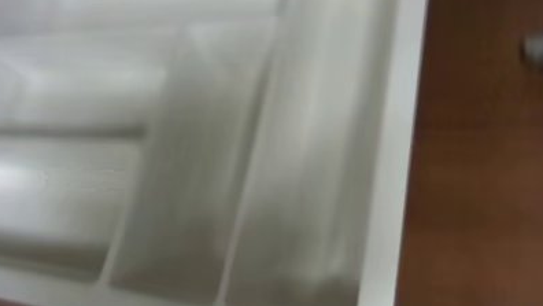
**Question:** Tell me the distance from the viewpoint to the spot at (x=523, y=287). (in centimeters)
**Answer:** 23.0 centimeters

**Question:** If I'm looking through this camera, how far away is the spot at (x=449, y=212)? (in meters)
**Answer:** 0.262 meters

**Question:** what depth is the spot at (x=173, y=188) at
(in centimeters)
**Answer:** 32.6 centimeters

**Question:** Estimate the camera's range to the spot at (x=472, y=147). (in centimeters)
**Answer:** 27.4 centimeters

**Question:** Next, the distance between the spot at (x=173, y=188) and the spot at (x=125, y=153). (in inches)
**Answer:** 2.0 inches

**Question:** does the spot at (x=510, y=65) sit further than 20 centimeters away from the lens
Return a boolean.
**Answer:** True

